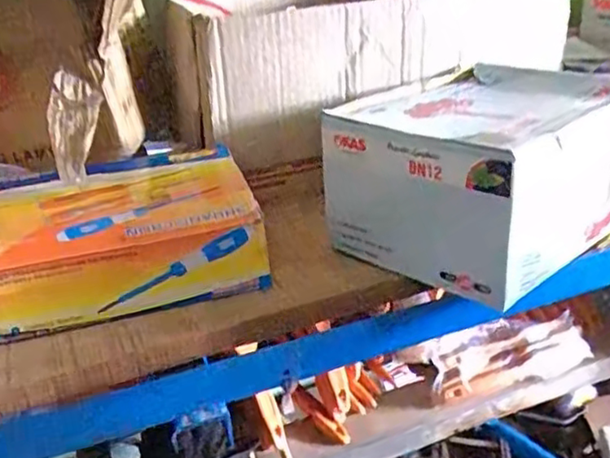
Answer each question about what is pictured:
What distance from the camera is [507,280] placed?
14.67 inches

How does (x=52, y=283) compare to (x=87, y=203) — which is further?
(x=87, y=203)

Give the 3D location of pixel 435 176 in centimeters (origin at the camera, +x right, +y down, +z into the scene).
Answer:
(7.8, -3.2, 38.7)

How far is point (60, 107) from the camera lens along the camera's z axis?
458 millimetres

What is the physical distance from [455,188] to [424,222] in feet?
0.124

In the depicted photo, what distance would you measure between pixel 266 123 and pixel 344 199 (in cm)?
11.5

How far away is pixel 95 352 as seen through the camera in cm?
37.2

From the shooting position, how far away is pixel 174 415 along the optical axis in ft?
1.170

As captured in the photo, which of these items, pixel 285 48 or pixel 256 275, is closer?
pixel 256 275

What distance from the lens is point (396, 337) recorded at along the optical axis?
40.2cm

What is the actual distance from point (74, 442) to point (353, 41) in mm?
362

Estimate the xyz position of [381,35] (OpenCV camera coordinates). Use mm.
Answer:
(64, -161, 536)

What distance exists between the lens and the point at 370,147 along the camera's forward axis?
16.48 inches

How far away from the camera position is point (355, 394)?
651 millimetres

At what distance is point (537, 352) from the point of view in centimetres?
67.6

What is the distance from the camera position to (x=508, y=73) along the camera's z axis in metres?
0.536

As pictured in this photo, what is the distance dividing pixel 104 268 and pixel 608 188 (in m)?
0.331

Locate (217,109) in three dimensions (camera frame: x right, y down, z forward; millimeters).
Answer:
(-69, -94, 508)

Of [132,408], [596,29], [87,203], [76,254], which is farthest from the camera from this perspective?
[596,29]

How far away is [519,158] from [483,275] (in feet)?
0.242

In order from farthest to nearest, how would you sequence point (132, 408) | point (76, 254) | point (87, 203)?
point (87, 203), point (76, 254), point (132, 408)

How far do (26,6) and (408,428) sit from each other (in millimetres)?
514

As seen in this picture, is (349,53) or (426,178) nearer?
(426,178)
